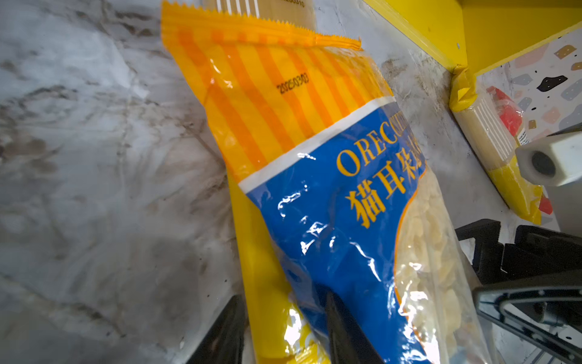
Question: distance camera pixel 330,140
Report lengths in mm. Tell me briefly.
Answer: Roughly 90 mm from the viewpoint.

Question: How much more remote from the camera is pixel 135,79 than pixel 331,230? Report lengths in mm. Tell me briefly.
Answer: About 27 mm.

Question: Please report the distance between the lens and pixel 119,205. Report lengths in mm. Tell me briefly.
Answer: Approximately 102 mm.

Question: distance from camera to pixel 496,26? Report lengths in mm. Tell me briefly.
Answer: Depth: 302 mm.

